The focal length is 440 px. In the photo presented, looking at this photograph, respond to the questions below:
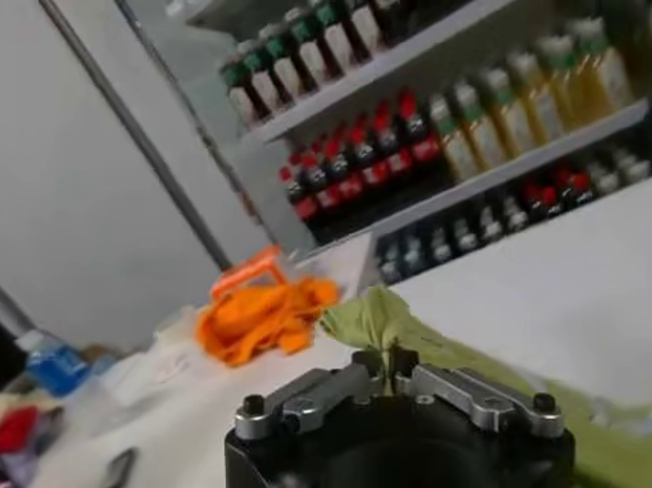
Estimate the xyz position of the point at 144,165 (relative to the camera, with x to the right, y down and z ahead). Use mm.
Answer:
(-761, -331, 1901)

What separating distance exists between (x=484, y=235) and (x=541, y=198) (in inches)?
6.71

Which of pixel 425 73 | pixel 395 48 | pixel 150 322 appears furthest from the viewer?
pixel 150 322

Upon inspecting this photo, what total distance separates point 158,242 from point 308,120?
1.009 m

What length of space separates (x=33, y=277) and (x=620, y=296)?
8.244ft

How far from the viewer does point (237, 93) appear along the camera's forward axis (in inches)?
44.31

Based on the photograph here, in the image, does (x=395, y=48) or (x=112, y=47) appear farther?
(x=112, y=47)

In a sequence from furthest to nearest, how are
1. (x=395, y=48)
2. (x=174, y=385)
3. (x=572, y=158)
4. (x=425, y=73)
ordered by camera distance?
1. (x=425, y=73)
2. (x=572, y=158)
3. (x=395, y=48)
4. (x=174, y=385)

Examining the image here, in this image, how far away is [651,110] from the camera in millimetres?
902

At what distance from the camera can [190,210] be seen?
1937 millimetres

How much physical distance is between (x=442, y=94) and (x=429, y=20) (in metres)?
0.216

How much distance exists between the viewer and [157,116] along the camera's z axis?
5.915ft

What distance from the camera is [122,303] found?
7.217 feet

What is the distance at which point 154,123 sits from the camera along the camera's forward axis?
5.966 ft

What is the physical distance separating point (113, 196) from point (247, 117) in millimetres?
1117

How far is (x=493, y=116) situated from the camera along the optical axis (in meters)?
1.028

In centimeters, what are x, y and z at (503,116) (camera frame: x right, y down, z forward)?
(41.7, -29.9, 99.8)

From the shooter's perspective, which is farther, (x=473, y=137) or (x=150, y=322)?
(x=150, y=322)

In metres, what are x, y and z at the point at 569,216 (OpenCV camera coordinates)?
(0.315, -0.035, 0.545)

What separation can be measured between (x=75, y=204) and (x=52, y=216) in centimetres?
14.2

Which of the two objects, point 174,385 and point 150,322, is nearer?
point 174,385

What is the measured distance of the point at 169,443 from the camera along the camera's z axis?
61.7 cm

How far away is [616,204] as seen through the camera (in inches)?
20.07
